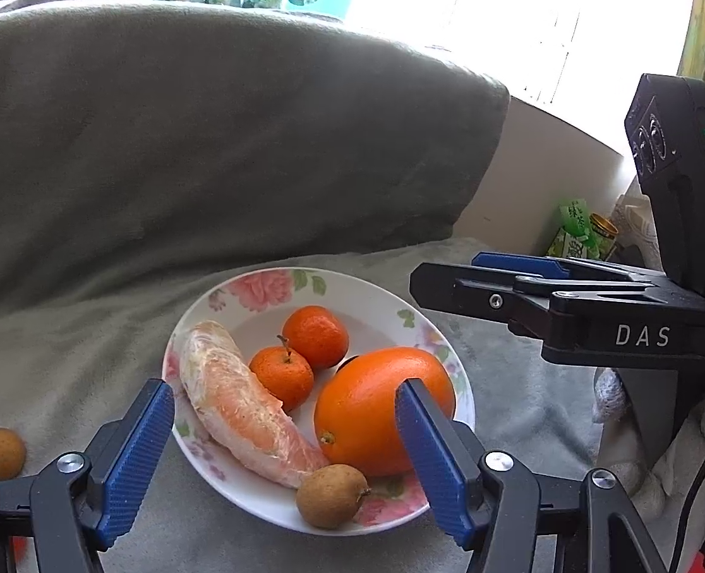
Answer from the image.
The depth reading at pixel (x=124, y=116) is 8 inches.
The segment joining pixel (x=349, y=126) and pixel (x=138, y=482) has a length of 11 inches.
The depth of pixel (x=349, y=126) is 12 inches.
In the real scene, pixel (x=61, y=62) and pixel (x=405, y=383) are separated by 9 inches, point to point.
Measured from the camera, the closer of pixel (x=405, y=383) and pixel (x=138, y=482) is pixel (x=138, y=482).
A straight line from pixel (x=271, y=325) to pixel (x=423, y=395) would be 6 inches long.
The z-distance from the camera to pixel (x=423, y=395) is 4 inches.
